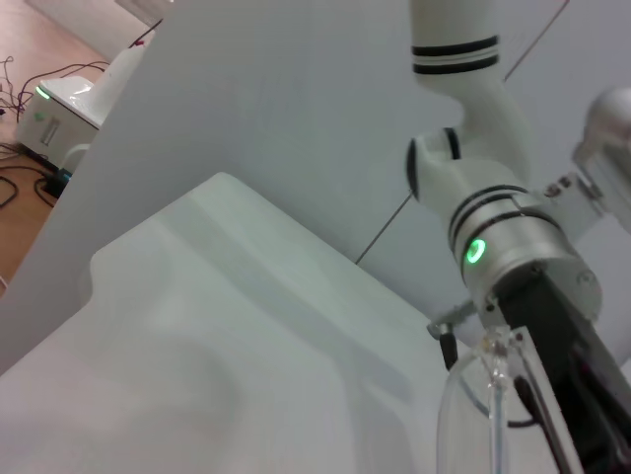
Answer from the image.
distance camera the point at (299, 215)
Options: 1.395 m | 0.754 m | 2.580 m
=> 0.754 m
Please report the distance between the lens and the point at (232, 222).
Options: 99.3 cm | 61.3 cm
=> 61.3 cm
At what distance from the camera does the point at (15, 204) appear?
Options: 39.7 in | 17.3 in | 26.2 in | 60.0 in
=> 60.0 in
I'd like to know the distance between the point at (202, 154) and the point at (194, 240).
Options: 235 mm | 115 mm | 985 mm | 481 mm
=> 235 mm
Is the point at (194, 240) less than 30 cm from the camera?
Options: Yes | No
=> No
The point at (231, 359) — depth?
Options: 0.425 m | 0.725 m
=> 0.425 m
